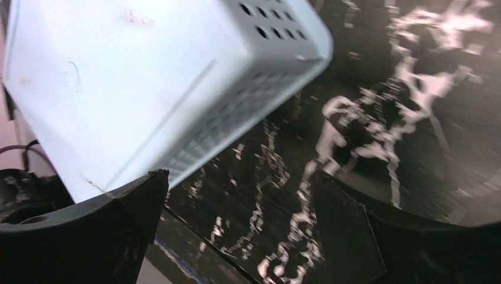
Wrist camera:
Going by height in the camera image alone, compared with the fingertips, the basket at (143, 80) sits higher.
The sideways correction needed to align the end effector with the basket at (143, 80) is 5.5 cm to the left.
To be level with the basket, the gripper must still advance 4.4 cm.
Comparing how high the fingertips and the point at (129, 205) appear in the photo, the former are higher.
